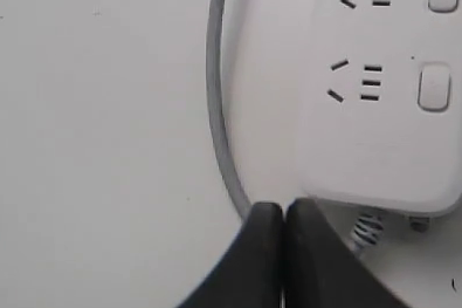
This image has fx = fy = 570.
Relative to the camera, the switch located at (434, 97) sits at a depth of 227mm.
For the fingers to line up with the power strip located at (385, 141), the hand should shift 41mm to the right.
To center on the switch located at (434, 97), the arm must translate right.
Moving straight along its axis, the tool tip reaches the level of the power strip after 109mm.
